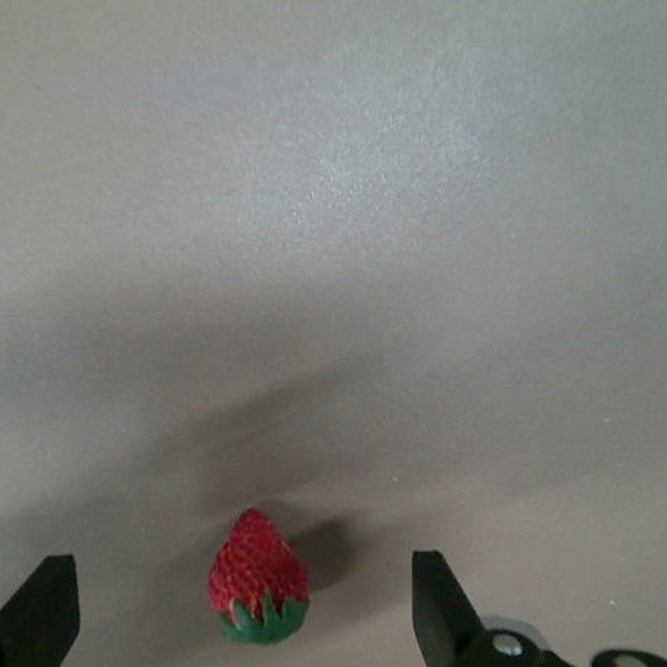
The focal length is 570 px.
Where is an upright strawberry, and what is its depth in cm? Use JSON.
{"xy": [256, 576], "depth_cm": 17.8}
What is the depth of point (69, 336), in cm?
17.9
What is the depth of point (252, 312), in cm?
18.0
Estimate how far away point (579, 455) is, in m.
0.19
